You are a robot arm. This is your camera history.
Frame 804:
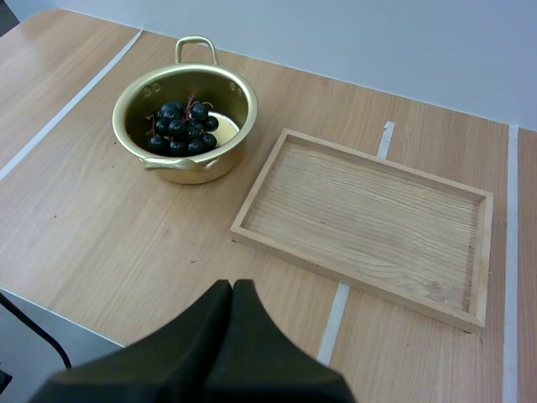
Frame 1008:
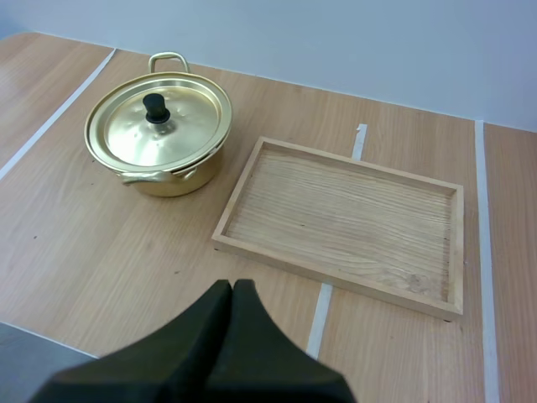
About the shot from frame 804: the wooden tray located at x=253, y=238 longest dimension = 26 centimeters
